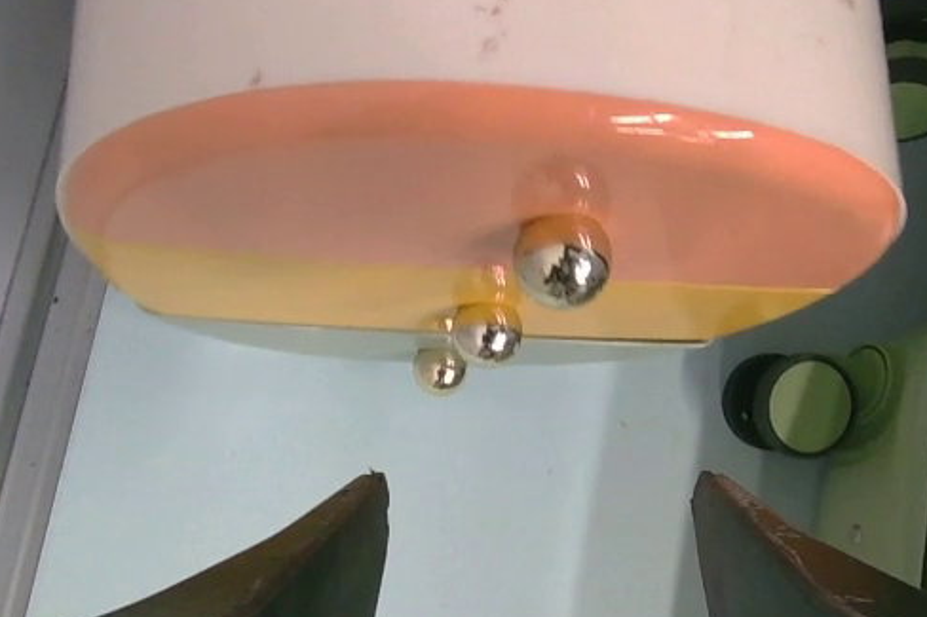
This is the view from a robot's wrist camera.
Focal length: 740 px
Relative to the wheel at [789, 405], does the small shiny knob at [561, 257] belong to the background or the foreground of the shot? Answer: the foreground
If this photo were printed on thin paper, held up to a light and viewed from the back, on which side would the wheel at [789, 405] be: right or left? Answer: left
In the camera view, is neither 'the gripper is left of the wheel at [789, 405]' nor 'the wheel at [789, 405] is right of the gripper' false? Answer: yes
